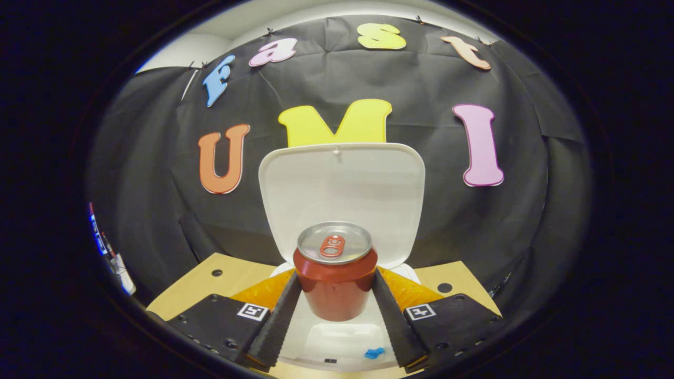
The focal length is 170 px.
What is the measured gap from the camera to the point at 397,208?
0.19 meters

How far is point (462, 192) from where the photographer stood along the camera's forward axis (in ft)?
1.35

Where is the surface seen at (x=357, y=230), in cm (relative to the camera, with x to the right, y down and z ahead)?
(1.4, 3.1, 12.8)

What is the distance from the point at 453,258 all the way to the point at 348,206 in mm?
598

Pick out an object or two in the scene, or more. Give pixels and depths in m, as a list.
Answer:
- pop can (335, 279): 0.098 m

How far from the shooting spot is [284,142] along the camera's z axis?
0.49 meters

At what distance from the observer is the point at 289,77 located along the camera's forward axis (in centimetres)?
44.4

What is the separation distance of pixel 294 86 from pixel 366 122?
30.4cm

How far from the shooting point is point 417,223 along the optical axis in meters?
0.19

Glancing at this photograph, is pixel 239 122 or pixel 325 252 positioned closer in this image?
pixel 325 252

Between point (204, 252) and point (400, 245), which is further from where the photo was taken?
point (204, 252)

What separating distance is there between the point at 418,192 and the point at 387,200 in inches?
1.48

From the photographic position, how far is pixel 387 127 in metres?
0.43

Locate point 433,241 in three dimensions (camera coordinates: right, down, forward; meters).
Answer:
(0.316, 0.175, 0.481)

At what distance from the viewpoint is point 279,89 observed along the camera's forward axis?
45.9 centimetres

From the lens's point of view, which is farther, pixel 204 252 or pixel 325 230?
pixel 204 252

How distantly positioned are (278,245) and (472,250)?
2.227ft

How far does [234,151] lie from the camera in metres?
0.53
